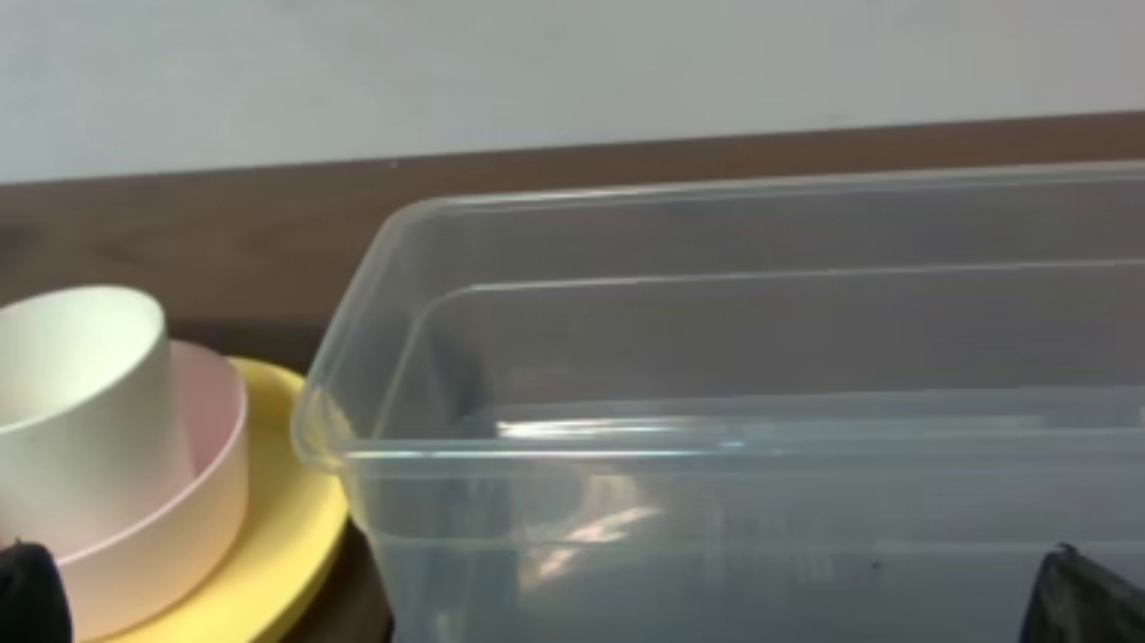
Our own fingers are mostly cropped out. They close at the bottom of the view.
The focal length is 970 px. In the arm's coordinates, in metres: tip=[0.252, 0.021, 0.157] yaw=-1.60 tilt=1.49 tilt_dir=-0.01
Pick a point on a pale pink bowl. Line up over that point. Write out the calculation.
Pale pink bowl: at (198, 494)
Spot straight below the gripper: below the picture
Offset right in the picture ~ -0.126 m
Offset up in the picture ~ 0.166 m
Picture right, in the arm's axes = (cos(yaw), sin(yaw)) = (cos(-1.60), sin(-1.60)) = (-0.029, -1.000)
Picture up, in the arm's axes = (-sin(yaw), cos(yaw)) = (1.000, -0.029)
Move = offset right * picture right + offset up * picture up = -0.126 * (-0.029, -1.000) + 0.166 * (1.000, -0.029) = (0.170, 0.121) m
Target = tip + move = (0.252, 0.021) + (0.170, 0.121) = (0.422, 0.142) m
Distance to move = sqrt(0.170**2 + 0.121**2) = 0.209 m
Already lined up (within 0.02 m)? 0.209 >= 0.02, so no
